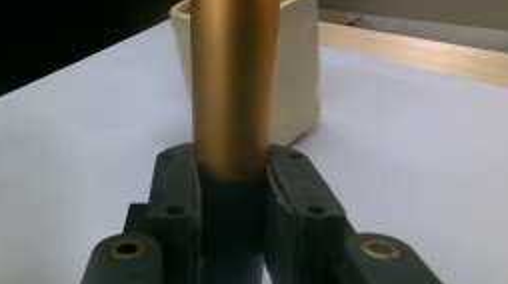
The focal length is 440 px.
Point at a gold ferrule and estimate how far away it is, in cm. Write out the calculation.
Location: (235, 11)
Endpoints: (193, 64), (273, 64)
Apparent span = 273 - 193 = 80 px
Real span: about 1.4 cm
Distance = focal length * real span / apparent span = 440 * 1.4 / 80 = 7.7 cm
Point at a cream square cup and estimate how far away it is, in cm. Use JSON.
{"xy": [297, 103], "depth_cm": 30.8}
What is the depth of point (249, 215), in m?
0.083
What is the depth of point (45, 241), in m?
0.301
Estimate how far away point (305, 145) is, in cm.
32.7
